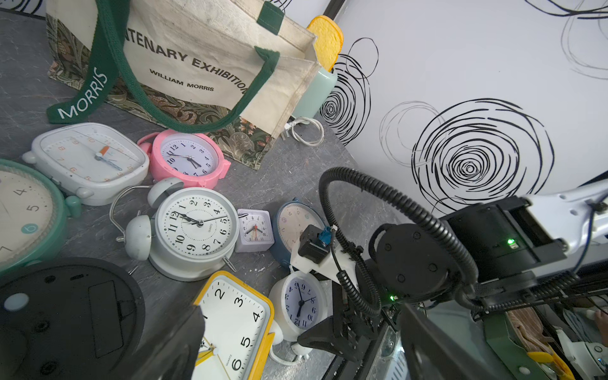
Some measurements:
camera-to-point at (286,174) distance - 51.2 cm
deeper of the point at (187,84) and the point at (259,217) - the point at (259,217)
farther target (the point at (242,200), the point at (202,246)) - the point at (242,200)
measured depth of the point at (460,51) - 57.7 cm
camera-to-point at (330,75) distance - 57.1 cm
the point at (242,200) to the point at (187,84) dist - 19.3 cm
